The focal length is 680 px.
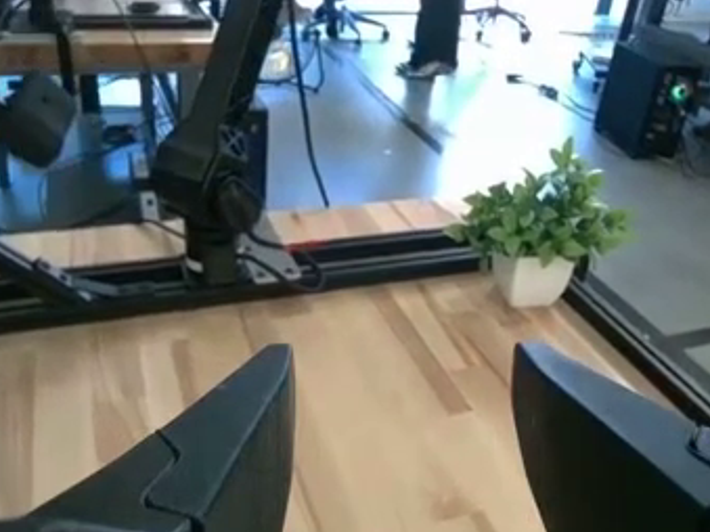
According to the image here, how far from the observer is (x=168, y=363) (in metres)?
0.61

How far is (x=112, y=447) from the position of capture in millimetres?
520

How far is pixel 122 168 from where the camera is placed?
2.61 meters

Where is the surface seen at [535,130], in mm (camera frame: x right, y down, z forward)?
(984, -740, 3727)

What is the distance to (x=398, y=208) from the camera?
894 millimetres

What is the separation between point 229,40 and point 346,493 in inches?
15.70

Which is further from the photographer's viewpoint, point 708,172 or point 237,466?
point 708,172

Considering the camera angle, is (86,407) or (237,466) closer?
(237,466)

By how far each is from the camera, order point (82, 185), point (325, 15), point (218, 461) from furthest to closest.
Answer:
1. point (325, 15)
2. point (82, 185)
3. point (218, 461)

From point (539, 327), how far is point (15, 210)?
2.09 meters

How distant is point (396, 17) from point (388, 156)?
2107mm

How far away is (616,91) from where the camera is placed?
3.57 meters

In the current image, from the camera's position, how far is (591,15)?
4.85 metres

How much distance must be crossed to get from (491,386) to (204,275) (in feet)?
0.98

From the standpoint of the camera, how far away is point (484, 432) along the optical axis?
22.32 inches

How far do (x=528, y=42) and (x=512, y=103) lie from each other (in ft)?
4.27

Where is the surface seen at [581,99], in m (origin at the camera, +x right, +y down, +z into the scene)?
(1.394, -1.029, 4.193)

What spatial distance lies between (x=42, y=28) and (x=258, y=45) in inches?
43.21

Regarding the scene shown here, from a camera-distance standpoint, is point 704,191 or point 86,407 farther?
point 704,191

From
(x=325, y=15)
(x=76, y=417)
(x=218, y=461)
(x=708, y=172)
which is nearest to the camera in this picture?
(x=218, y=461)

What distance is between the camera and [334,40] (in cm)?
501.3

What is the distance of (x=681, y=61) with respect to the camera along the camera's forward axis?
132.13 inches

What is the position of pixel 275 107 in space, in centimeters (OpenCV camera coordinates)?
(-42.2, -83.7, 360.3)
